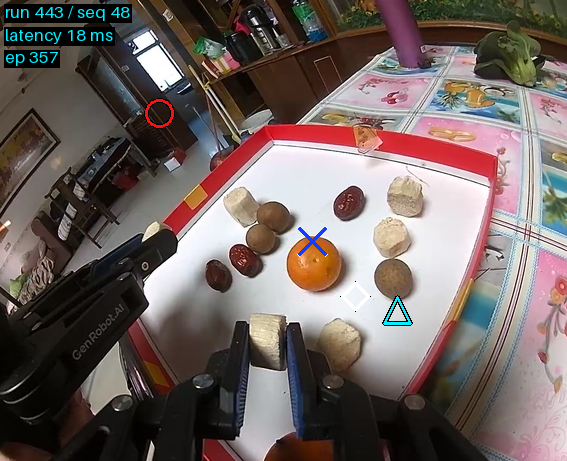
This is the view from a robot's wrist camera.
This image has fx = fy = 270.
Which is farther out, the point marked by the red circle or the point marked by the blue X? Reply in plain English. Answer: My answer is the point marked by the red circle.
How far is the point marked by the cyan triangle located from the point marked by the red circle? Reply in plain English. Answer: They're about 369.2cm apart.
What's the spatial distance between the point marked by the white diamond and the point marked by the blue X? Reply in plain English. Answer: Around 4.1cm.
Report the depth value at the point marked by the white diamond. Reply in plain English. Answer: About 15.2cm.
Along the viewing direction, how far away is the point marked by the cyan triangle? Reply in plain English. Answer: 13.6cm.
